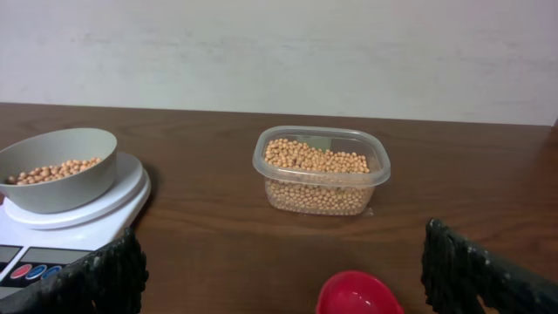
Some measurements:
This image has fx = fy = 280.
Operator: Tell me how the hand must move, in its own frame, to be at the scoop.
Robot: 6.8 cm to the right; 13.8 cm down; 10.0 cm forward
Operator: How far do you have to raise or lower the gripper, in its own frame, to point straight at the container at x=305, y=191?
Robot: 10.2 cm down
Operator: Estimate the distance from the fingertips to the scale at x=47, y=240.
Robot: About 30.6 cm
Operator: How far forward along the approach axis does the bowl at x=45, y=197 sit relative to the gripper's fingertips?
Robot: About 15.4 cm
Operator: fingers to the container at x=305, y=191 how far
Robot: About 23.5 cm
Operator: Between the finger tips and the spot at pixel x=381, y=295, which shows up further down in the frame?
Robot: The spot at pixel x=381, y=295
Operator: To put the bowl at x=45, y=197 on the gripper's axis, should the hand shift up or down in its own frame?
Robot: Down
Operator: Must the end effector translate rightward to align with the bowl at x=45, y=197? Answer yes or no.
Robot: No
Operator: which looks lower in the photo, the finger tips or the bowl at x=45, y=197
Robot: The finger tips
